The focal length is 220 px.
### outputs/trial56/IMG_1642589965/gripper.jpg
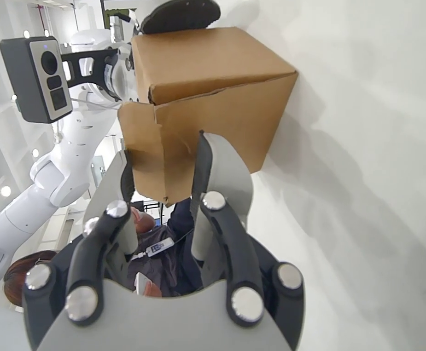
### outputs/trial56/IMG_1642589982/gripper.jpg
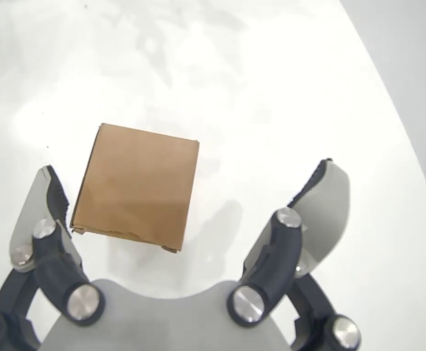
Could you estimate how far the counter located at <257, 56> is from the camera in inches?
The counter located at <257, 56> sits about 10.4 in away.
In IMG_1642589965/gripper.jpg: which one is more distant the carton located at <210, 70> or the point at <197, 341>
I'd go with the carton located at <210, 70>.
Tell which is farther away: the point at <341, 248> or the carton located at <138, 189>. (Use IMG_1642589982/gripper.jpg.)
the point at <341, 248>
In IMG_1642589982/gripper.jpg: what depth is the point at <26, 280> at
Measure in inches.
Somewhere near 2.7 in.
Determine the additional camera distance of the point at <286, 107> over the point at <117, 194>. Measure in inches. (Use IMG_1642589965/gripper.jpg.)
1.5 in more distance.
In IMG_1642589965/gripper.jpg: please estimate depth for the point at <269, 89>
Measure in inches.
The camera is 4.5 in from the point at <269, 89>.
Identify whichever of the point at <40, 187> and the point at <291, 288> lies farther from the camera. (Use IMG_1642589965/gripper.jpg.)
It would be the point at <40, 187>.
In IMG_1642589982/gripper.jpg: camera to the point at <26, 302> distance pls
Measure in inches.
Maybe 2.7 in.
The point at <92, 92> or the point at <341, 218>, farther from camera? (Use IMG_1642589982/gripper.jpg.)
Looks like the point at <92, 92>.
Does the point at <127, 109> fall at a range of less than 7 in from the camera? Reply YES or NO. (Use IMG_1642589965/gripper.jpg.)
YES
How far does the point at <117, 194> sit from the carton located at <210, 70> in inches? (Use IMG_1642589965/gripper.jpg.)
They're about 3.0 in apart.
